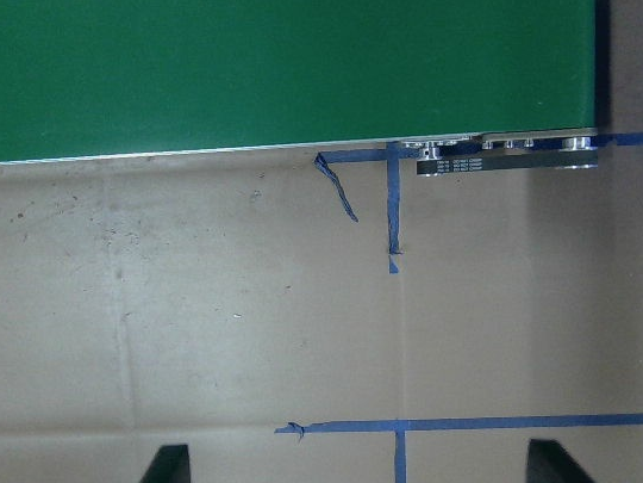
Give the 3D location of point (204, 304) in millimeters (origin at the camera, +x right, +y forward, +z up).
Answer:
(-104, 489, -56)

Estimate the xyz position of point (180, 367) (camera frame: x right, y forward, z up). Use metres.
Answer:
(-0.127, 0.496, -0.114)

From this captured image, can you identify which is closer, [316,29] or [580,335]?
[316,29]

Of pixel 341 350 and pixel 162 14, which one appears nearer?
pixel 162 14

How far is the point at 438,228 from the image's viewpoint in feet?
1.55

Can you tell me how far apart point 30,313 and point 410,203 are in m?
0.35

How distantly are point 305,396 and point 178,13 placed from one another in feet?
1.07

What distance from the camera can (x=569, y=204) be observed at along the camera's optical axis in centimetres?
46.4

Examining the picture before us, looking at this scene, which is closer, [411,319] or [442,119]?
[442,119]

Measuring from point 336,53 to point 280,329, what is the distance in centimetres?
23.5

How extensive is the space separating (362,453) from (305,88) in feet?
1.05

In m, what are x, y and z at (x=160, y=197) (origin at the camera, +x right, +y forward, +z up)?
(-0.140, 0.481, 0.038)

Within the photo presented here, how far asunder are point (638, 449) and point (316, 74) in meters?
0.42

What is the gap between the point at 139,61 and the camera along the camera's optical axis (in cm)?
39.9

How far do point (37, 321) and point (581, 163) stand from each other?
470 millimetres

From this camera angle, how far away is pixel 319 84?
394 millimetres

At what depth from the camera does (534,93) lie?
1.276 feet

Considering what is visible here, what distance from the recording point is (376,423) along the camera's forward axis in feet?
1.61

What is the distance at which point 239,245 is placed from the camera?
48.2 centimetres

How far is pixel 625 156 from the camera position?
1.501 ft

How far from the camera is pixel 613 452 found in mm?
484
